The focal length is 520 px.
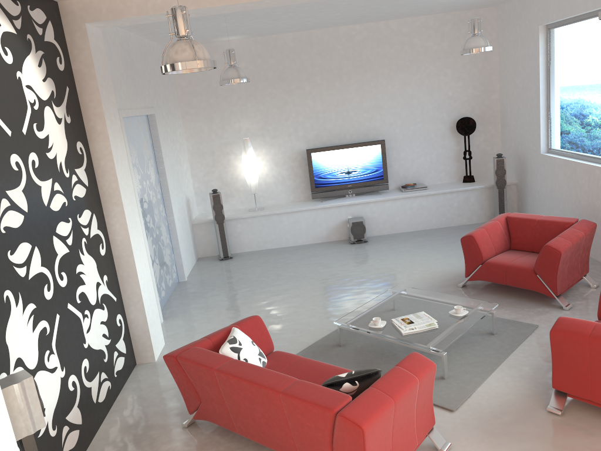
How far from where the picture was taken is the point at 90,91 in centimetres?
471

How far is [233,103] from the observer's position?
894cm

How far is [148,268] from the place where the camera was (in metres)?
5.49

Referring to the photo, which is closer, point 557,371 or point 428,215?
point 557,371

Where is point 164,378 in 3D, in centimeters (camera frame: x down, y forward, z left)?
(147, 500, 130)

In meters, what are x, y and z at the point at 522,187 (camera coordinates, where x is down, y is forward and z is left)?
(-0.62, 8.54, -3.64)

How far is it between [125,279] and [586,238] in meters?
4.85

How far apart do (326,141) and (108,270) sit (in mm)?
5124

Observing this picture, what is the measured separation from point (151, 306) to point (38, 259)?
73.7 inches

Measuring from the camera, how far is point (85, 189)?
4627 millimetres

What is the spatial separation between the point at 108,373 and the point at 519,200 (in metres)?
6.95

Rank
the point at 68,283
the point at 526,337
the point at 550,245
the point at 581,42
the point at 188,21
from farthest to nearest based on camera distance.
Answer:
the point at 581,42, the point at 550,245, the point at 526,337, the point at 68,283, the point at 188,21

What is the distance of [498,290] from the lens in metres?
6.03

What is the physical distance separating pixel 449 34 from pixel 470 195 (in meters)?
2.71

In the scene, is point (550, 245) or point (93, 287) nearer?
point (93, 287)

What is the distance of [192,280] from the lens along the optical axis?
777 centimetres

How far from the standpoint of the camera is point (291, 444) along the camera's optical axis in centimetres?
334

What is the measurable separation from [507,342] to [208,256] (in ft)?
17.8

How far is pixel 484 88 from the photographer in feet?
29.4

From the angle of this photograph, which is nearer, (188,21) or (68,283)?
(188,21)

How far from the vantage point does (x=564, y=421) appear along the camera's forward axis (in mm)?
3688

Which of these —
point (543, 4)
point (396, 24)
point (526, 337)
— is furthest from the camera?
point (396, 24)

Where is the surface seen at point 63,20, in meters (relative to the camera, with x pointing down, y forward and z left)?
(-1.80, 4.57, 2.08)
